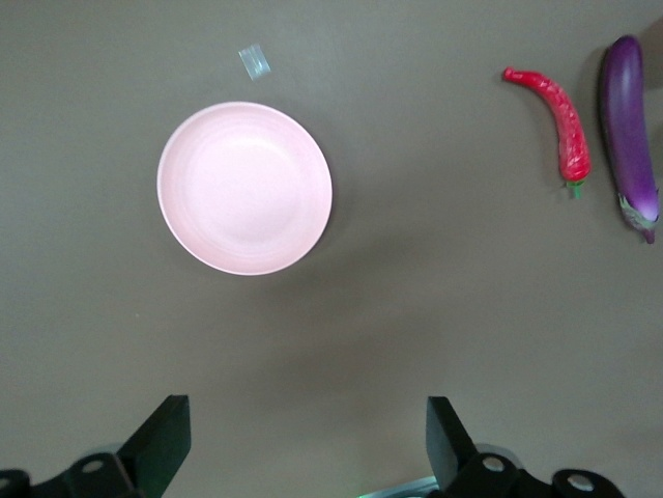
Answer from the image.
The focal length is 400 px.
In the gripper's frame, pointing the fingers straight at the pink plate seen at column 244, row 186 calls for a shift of 96 millimeters left and 114 millimeters up.
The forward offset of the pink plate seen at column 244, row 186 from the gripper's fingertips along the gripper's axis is 318 millimeters.
